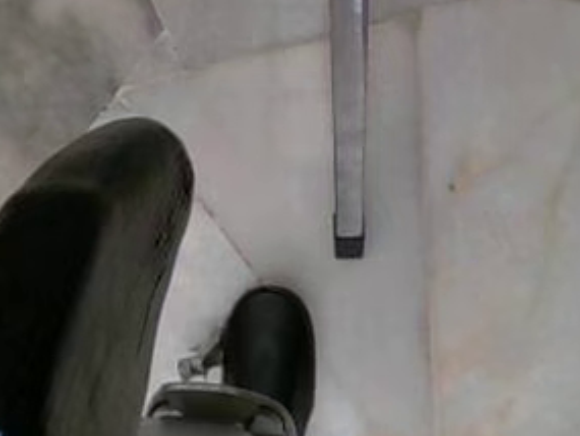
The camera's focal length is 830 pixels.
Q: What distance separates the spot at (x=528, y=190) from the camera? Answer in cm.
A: Approximately 63.8 cm
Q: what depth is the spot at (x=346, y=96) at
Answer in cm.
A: Approximately 47.6 cm
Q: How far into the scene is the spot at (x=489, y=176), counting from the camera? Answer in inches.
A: Approximately 25.2 in
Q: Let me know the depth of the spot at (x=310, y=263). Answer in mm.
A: Approximately 650 mm
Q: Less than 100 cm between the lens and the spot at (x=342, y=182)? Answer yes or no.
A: Yes
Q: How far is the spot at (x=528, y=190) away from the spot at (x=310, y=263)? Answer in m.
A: Approximately 0.177 m
